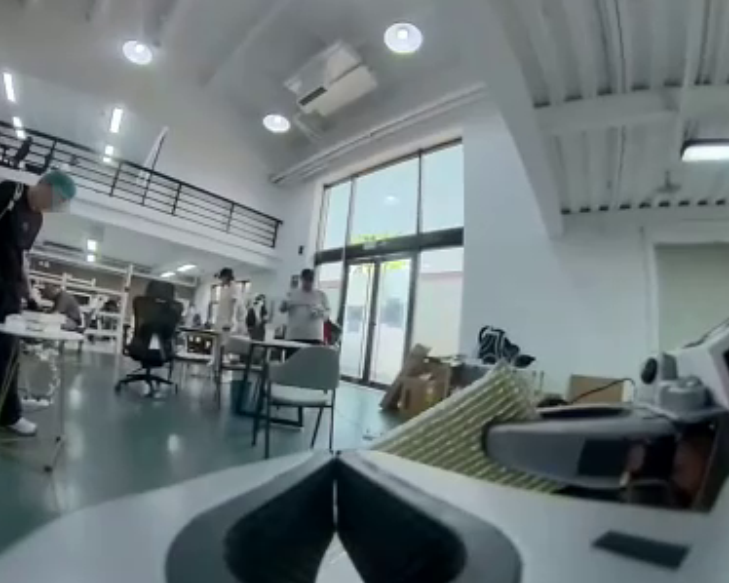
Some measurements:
**Question:** Say the depth of the point at (523, 194). I need it in m. Answer in JSON.
**Answer:** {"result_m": 3.67}

**Question:** The point at (75, 201) closer than 2m to the lens? Answer in JSON.
**Answer:** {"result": false}

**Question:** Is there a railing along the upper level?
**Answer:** Yes, a black one.

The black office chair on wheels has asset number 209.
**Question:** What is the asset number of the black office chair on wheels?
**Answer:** 209

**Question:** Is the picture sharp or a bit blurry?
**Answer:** A bit soft and blurry.

**Question:** Less than 0.11m from the camera: is that where the point @ (466, 418) is? Answer in JSON.
**Answer:** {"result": false}

**Question:** Quick one: the point at (533, 305) or the point at (215, 233), which is farther out from the camera? Answer in JSON.
**Answer:** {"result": "point at (215, 233)"}

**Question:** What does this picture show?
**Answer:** It shows a large, bright indoor workspace with a green floor, desks, chairs, several people and tall glass doors, seen past dark gripper fingers at the bottom.

